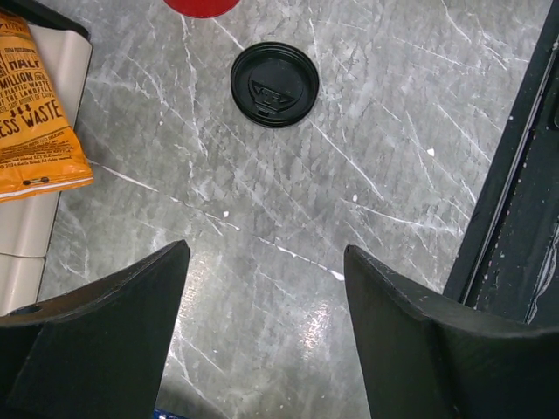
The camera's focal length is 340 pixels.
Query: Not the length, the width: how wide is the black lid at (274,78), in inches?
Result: 3.6 inches
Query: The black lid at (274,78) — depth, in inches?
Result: 14.4 inches
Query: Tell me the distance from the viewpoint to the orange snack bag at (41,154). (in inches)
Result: 11.6 inches
